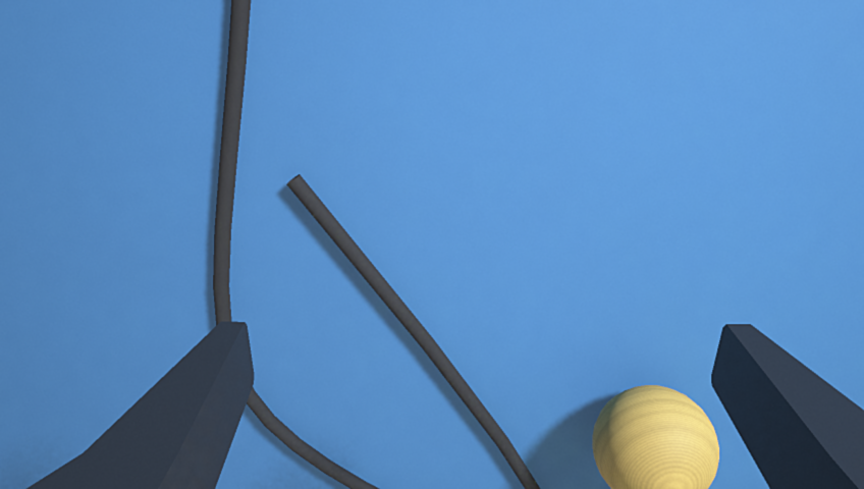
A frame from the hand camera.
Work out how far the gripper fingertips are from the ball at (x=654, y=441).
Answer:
approx 4.7 inches
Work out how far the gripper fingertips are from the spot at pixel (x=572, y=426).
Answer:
approx 5.9 inches
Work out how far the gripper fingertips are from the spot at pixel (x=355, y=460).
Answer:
approx 6.3 inches
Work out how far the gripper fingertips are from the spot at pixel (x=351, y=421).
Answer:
approx 5.8 inches
